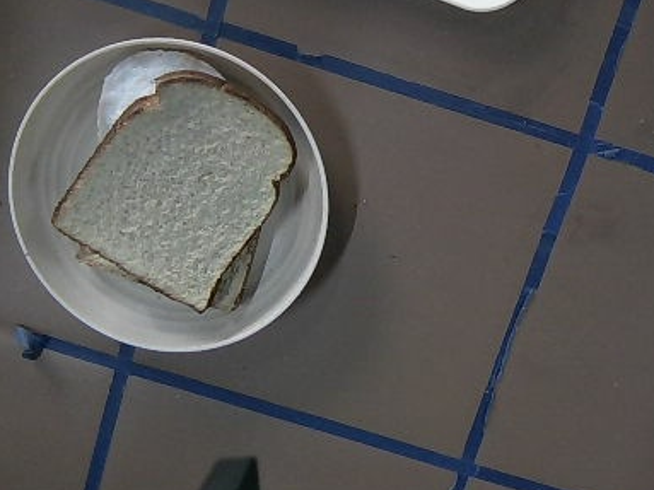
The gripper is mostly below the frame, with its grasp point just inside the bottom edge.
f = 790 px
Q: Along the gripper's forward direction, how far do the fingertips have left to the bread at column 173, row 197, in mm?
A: Looks like 319 millimeters.
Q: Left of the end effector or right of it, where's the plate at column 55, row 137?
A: Hmm, left.
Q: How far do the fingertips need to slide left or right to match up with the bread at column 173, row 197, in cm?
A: About 17 centimeters to the left.
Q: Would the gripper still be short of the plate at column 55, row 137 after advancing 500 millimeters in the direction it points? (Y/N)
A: N
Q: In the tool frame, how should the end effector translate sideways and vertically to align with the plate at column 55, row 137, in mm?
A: Move the gripper 255 millimeters to the left and 56 millimeters up.
